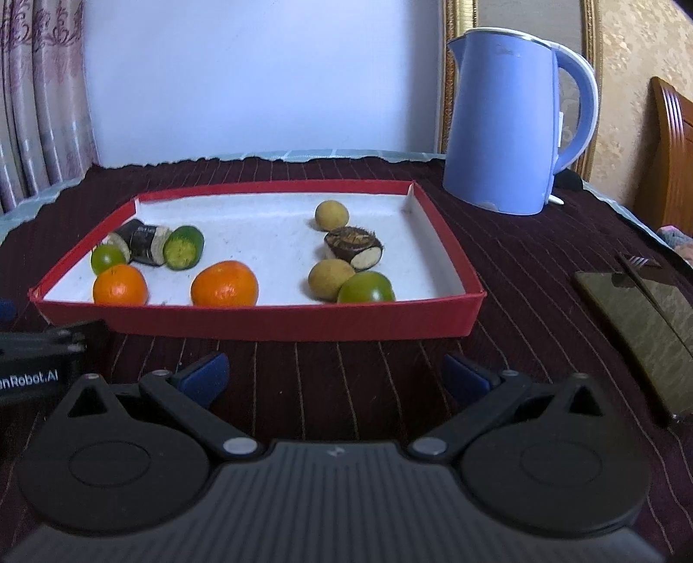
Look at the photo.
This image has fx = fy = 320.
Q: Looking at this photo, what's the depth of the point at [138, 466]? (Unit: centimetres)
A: ~4.3 cm
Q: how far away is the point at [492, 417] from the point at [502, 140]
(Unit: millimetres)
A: ~363 mm
